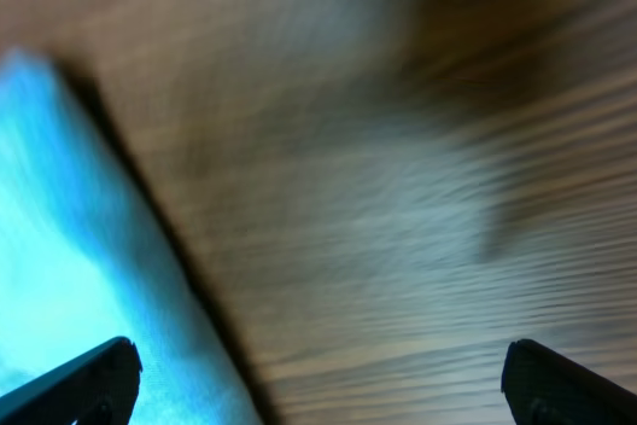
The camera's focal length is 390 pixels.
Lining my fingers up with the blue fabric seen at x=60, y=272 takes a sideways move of 0.090 m left.
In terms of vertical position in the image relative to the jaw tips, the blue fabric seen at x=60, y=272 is further up.
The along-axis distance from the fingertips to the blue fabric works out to 0.041 m.
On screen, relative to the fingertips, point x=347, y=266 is higher.
